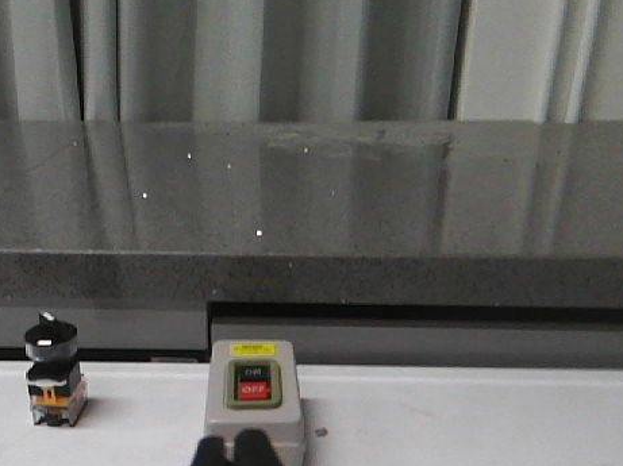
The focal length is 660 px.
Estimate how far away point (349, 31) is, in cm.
102.2
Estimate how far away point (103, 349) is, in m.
0.545
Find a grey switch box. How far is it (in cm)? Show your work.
Location: (253, 392)
Opposite edges: (206, 411), (302, 411)
Size in pixels = 302 − 206 = 96 px
Real size ≈ 5.6 cm
Distance from the camera = focal length × real size / size in pixels = 660 × 5.6 / 96 = 38.5 cm
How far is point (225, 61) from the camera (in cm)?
106.6
